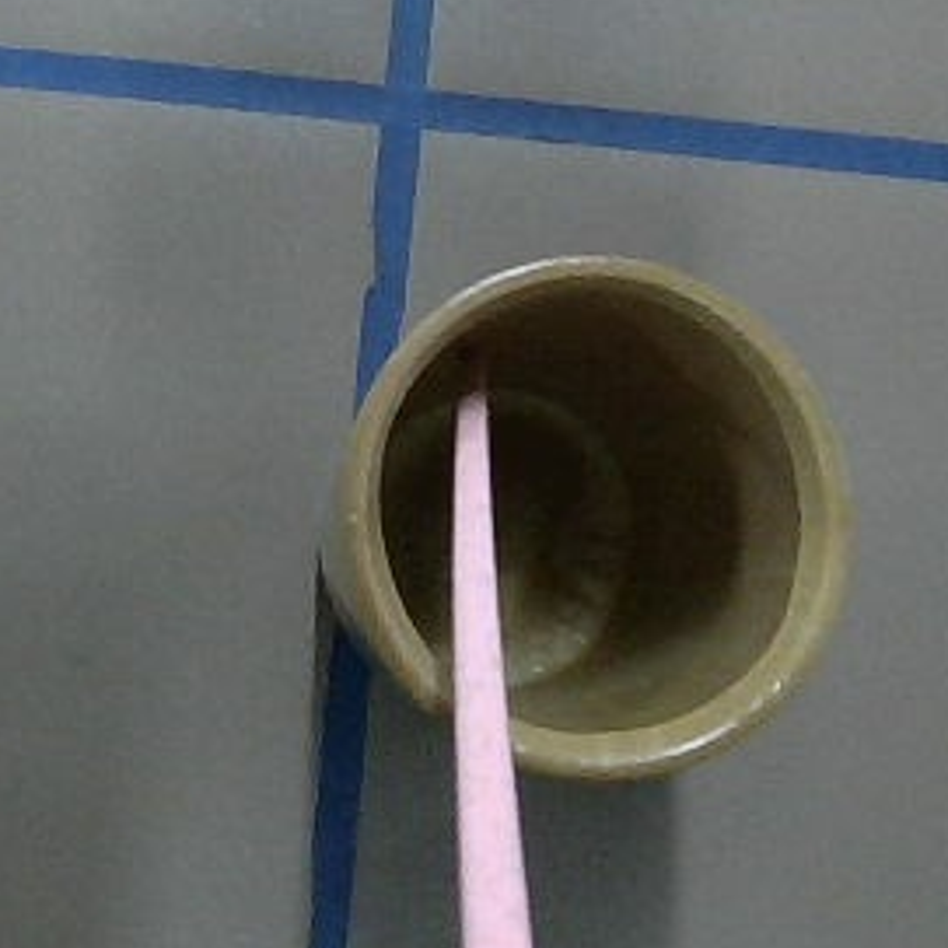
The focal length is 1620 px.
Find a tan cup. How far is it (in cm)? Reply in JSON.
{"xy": [648, 564], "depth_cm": 33.6}
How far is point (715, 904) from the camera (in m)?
0.369
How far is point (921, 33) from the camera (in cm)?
40.6
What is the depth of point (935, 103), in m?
0.403
